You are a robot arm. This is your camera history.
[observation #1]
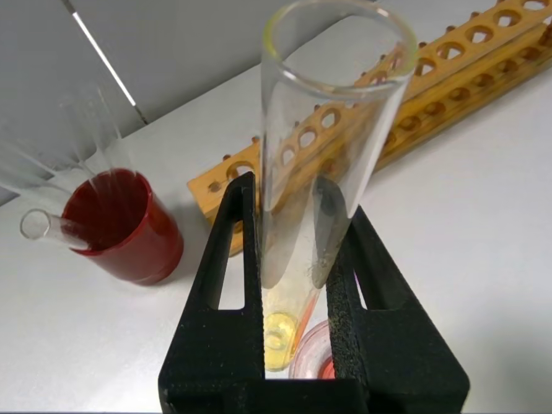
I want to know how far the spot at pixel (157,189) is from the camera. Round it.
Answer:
roughly 43 centimetres
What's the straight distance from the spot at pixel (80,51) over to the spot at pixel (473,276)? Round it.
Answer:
roughly 42 centimetres
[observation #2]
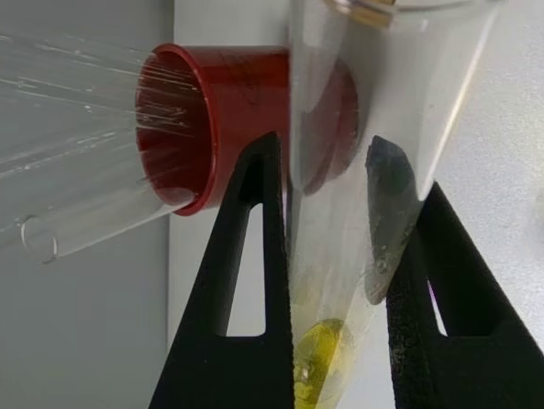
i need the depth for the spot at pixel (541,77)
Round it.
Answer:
roughly 22 centimetres
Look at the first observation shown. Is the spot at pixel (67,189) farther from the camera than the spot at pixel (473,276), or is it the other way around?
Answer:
the spot at pixel (67,189)
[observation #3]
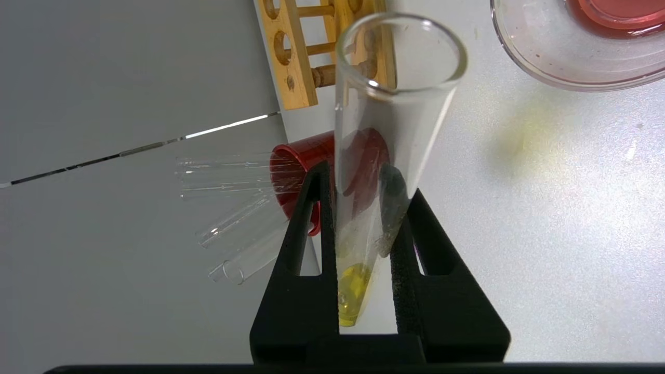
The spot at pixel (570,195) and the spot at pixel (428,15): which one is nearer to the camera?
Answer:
the spot at pixel (570,195)
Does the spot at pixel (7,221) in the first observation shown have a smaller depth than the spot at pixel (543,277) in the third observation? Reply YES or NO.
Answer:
NO
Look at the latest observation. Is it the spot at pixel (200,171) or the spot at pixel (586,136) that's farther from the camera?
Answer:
the spot at pixel (200,171)
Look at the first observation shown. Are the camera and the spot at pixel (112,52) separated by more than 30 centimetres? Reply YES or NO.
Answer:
YES
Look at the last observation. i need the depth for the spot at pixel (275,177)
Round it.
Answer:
roughly 31 centimetres
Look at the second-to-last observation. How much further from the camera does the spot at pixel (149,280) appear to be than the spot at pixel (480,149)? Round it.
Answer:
roughly 27 centimetres
